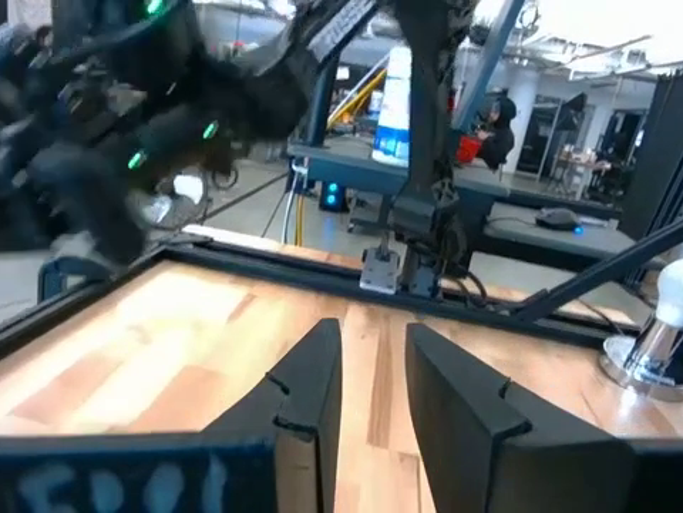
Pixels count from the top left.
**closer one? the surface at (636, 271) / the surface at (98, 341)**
The surface at (98, 341).

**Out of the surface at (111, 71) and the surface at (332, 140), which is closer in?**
The surface at (111, 71).

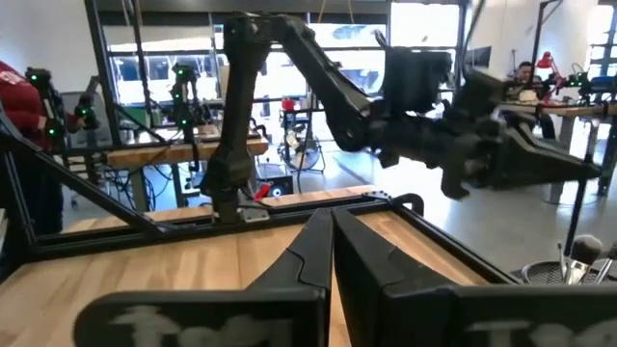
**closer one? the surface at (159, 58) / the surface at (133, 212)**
The surface at (133, 212).

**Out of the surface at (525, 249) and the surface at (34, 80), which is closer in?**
The surface at (34, 80).

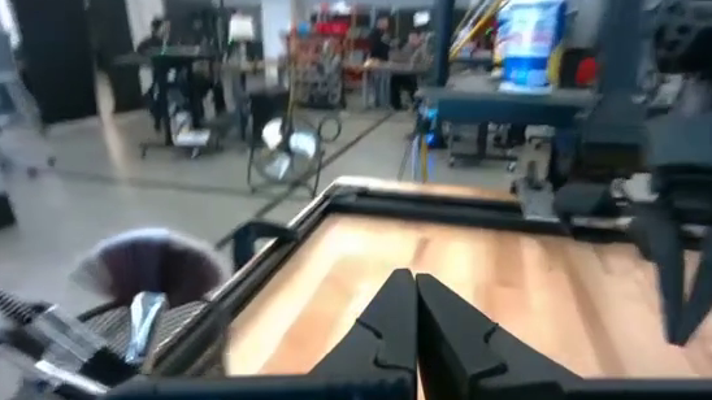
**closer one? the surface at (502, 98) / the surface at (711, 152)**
The surface at (711, 152).

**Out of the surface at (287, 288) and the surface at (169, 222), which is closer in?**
The surface at (287, 288).

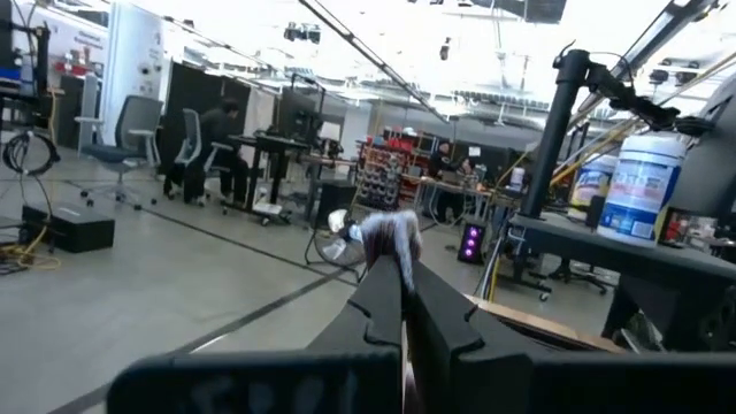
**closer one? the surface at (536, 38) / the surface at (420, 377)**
The surface at (420, 377).

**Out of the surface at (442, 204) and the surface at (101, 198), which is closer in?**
The surface at (101, 198).

